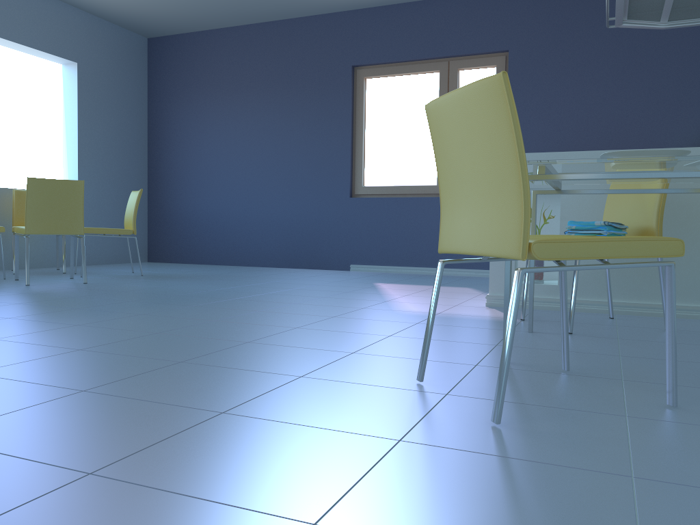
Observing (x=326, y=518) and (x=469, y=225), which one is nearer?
(x=326, y=518)

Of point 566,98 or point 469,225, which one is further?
point 566,98

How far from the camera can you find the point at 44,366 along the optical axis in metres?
1.66

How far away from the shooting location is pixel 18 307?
2842 mm

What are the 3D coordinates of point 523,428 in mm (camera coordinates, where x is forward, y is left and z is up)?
(1192, -342, -327)

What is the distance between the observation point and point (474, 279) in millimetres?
5037

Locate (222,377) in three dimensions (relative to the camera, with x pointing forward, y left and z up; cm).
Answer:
(157, 33, -30)

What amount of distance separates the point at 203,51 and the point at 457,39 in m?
2.75

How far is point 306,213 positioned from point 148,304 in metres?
3.15

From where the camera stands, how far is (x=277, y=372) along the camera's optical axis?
1.64m

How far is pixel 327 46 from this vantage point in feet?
19.4

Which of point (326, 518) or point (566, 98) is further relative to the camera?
point (566, 98)

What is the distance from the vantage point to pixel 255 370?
5.43 ft

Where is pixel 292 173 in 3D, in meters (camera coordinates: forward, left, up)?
(6.11, 0.58, 0.89)

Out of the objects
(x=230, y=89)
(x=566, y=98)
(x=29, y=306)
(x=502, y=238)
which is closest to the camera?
(x=502, y=238)

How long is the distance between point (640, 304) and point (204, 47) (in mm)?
5247

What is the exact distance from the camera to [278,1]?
5.61 m

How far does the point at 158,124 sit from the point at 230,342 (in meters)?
5.32

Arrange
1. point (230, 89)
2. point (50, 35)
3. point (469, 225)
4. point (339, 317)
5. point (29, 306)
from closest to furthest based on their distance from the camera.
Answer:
point (469, 225)
point (339, 317)
point (29, 306)
point (50, 35)
point (230, 89)

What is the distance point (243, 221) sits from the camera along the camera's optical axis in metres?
6.36

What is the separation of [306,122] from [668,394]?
5.10 meters

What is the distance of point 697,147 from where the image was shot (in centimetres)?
281

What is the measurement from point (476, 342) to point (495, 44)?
3914mm
